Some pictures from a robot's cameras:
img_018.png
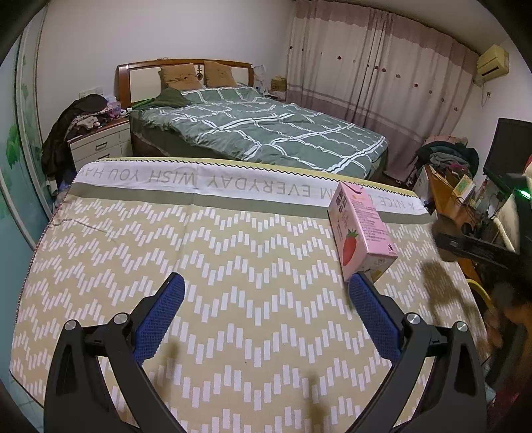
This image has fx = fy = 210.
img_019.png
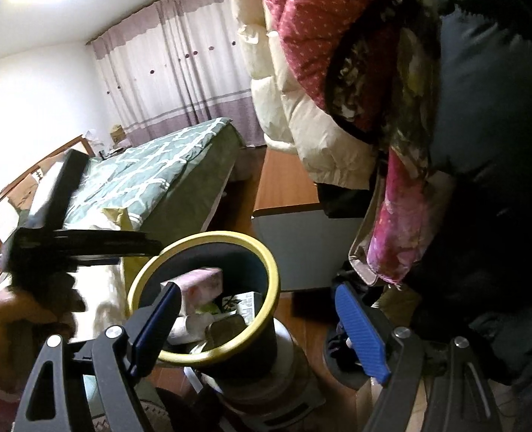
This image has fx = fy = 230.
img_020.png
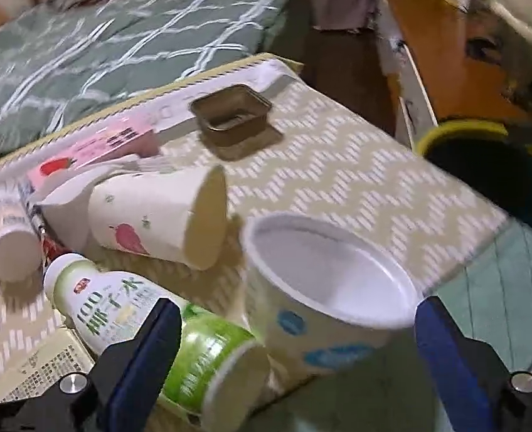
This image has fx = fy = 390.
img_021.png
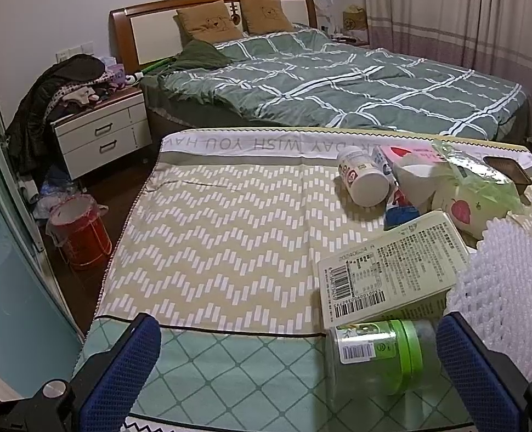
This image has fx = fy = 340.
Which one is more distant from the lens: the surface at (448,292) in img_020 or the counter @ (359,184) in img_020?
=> The counter @ (359,184) in img_020
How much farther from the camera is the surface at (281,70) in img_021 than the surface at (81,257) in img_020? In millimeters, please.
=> 1417 mm
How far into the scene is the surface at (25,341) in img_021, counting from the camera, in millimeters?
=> About 616 mm
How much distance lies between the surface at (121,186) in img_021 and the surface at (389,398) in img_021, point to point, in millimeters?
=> About 1927 mm
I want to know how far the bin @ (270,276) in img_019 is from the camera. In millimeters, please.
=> About 287 mm
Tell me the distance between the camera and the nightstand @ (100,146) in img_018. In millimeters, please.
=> About 1197 mm
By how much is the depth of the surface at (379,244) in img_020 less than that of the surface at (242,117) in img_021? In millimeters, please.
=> 1030 mm
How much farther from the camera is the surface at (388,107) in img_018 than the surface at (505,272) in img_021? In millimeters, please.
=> 1911 mm
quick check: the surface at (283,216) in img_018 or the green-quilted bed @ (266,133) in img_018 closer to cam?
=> The surface at (283,216) in img_018
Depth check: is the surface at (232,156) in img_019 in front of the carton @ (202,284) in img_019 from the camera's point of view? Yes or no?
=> No
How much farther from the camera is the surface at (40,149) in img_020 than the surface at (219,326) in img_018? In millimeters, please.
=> 226 mm
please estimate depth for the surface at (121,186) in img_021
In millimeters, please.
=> About 1859 mm
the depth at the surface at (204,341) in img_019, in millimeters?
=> About 312 mm
